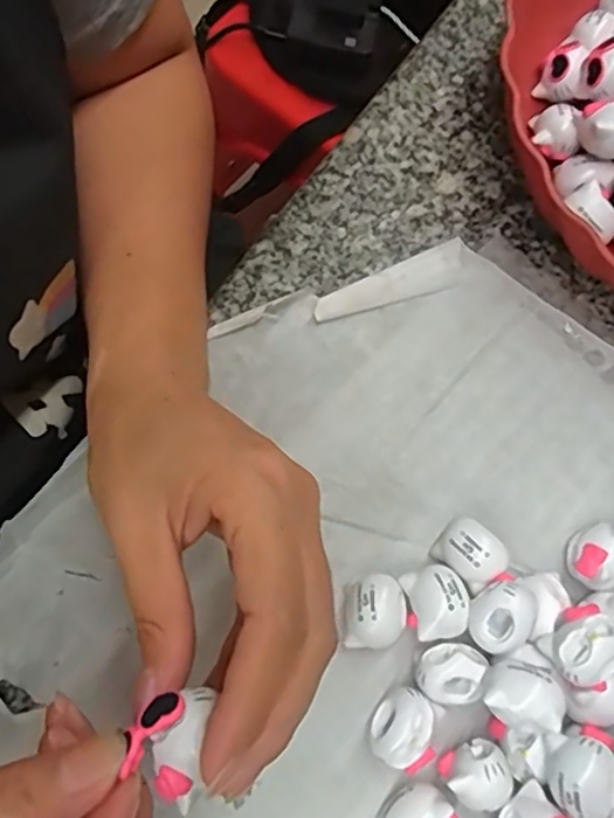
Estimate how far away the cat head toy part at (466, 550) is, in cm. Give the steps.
Edge pixels: (450, 522), (512, 578)
True span ≈ 3.1 cm
Apparent span = √((512 − 450)² + (578 − 522)²) = 84 px
Focal length ≈ 680 px
Distance from the camera = focal length × true span / apparent span = 680 × 3.1 / 84 = 25.1 cm
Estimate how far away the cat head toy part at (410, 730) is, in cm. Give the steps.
Edge pixels: (422, 694), (385, 764)
True span ≈ 2.7 cm
Apparent span = √((422 − 385)² + (764 − 694)²) = 79 px
Distance from the camera = focal length × true span / apparent span = 680 × 2.7 / 79 = 23.2 cm
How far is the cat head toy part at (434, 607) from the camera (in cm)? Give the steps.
Edge pixels: (432, 563), (432, 641)
True span ≈ 2.8 cm
Apparent span = 641 − 563 = 78 px
Distance from the camera = focal length × true span / apparent span = 680 × 2.8 / 78 = 24.4 cm
